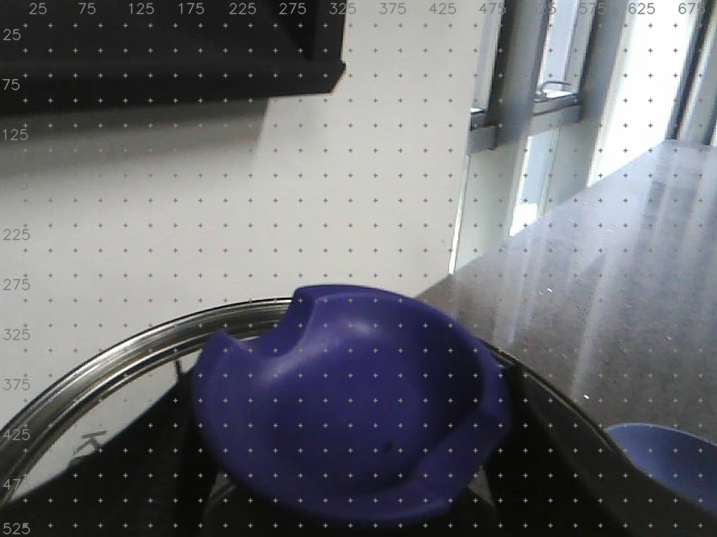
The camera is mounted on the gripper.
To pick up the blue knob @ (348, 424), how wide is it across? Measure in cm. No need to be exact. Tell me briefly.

roughly 6 centimeters

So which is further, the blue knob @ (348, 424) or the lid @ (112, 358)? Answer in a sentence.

The lid is deeper.

